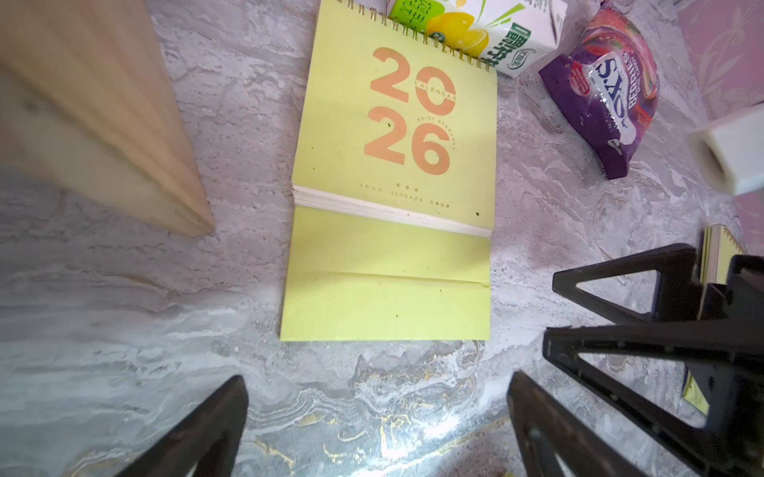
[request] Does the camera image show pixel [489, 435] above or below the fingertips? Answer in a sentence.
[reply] Pixel [489, 435] appears below the fingertips in the camera image.
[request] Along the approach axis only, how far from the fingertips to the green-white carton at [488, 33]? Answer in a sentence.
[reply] For the fingertips to be even with the green-white carton at [488, 33], the arm must advance 18.7 centimetres.
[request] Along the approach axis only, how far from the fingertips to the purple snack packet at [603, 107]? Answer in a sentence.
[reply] For the fingertips to be even with the purple snack packet at [603, 107], the arm must advance 21.4 centimetres.
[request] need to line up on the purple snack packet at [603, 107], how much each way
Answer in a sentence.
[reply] The lateral and vertical move bringing the gripper in line with the purple snack packet at [603, 107] is 21.3 centimetres right and 7.4 centimetres up.
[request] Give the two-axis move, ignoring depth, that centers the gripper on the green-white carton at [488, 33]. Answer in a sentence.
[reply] In the plane at right angles to the fingers, the tool must move to align with the green-white carton at [488, 33] by 8.4 centimetres right and 12.5 centimetres up.
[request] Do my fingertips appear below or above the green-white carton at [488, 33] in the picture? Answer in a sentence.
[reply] In the picture, the fingertips are below the green-white carton at [488, 33].
